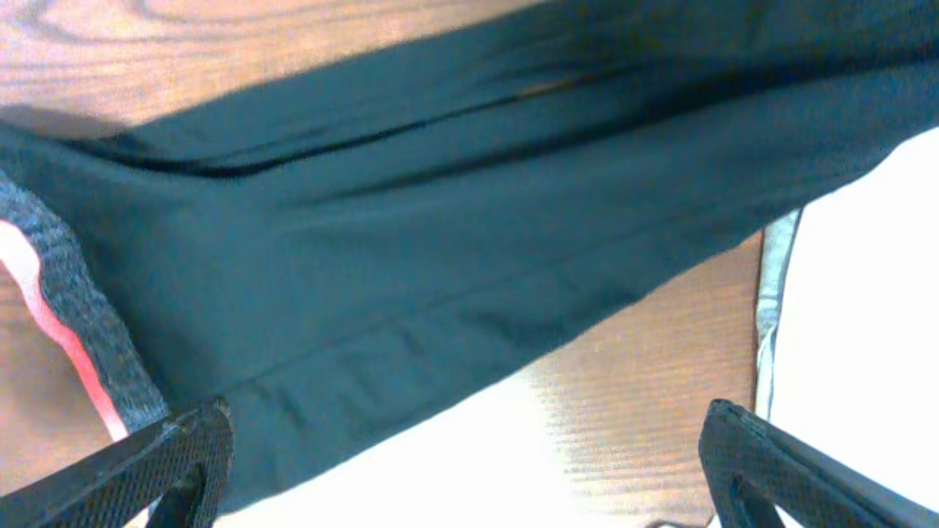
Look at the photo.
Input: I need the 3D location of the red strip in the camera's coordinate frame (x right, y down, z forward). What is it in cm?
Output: (-30.2, 5.5, 35.5)
